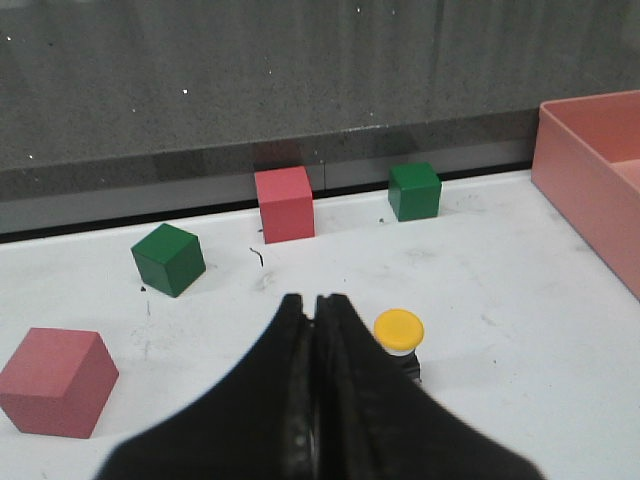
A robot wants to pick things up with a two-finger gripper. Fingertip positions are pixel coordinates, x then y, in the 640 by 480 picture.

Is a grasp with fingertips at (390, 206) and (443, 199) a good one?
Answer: Yes

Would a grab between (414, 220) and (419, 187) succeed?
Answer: No

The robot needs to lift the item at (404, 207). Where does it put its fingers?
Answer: [[379, 197], [444, 190]]

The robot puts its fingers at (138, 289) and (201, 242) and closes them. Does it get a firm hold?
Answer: Yes

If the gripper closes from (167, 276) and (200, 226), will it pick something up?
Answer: No

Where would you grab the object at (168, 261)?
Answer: [[127, 266], [214, 261]]

